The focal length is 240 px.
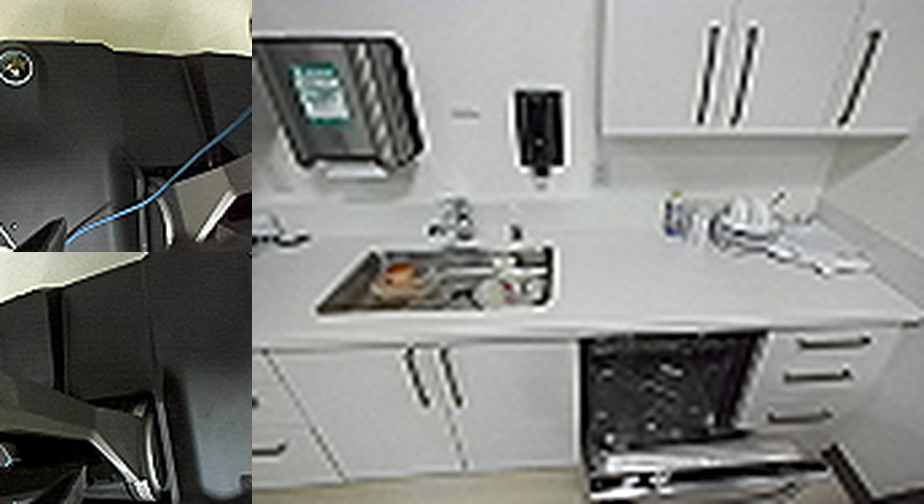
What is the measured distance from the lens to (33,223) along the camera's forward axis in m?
0.34

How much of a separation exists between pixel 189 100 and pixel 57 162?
0.31 metres

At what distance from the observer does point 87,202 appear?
365 mm

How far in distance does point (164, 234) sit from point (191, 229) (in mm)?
48

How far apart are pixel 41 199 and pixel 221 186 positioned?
243 mm

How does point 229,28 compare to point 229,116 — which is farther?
point 229,28

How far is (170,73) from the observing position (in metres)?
0.53

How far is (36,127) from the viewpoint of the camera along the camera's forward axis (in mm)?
367

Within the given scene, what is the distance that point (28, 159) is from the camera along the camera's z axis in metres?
0.35

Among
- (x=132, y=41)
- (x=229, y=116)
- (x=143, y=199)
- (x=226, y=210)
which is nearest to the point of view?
(x=226, y=210)

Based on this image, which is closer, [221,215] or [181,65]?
[221,215]

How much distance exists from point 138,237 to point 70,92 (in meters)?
0.24

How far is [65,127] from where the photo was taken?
382mm

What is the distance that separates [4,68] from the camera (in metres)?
0.36

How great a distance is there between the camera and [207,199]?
270 mm

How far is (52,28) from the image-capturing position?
694 mm

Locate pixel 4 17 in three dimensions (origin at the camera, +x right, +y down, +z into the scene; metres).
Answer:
(-0.337, -0.301, 0.643)

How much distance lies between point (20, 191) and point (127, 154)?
6.85 inches

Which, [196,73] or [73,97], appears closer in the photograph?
[73,97]

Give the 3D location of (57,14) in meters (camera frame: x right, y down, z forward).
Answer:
(-0.203, -0.330, 0.705)

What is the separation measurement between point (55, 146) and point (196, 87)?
32.3cm

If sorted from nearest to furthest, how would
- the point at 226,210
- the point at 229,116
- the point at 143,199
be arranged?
1. the point at 226,210
2. the point at 143,199
3. the point at 229,116

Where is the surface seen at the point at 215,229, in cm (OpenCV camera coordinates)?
(9.4, 10.9, 26.7)
